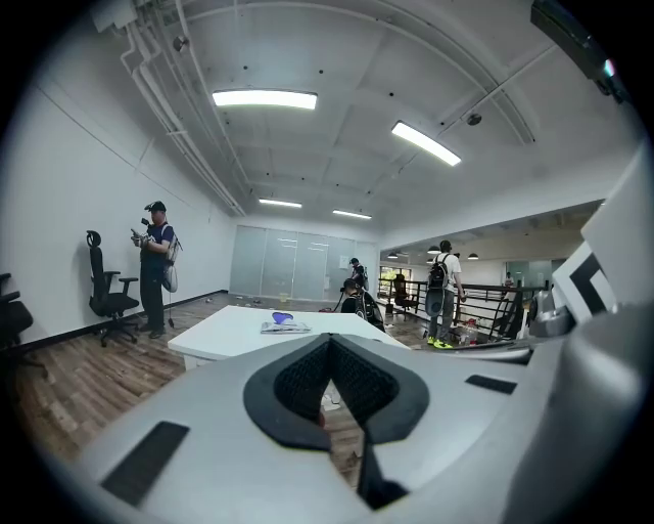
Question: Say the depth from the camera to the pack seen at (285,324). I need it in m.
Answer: 0.64 meters

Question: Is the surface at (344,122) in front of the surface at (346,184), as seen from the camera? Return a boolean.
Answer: true

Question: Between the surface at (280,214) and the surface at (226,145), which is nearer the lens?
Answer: the surface at (226,145)

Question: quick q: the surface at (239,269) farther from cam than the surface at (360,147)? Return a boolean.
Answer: true

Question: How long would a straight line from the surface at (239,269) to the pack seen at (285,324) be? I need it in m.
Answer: 4.88 meters

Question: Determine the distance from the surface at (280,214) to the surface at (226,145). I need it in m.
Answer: 2.77 meters

